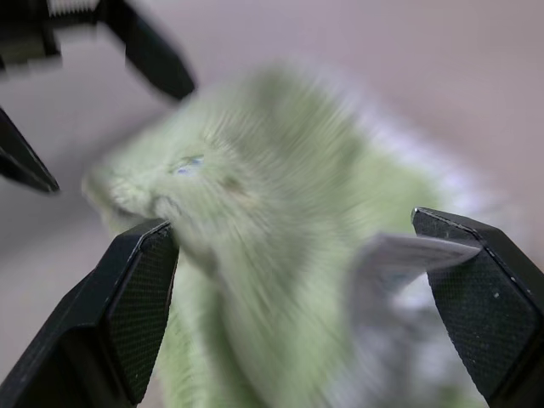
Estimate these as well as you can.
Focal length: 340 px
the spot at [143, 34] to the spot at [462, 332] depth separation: 0.086 meters
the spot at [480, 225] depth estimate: 0.078 meters
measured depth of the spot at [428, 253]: 0.087 meters
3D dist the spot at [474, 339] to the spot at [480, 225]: 0.026 meters
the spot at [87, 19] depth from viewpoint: 0.158 meters
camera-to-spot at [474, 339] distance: 0.074 meters
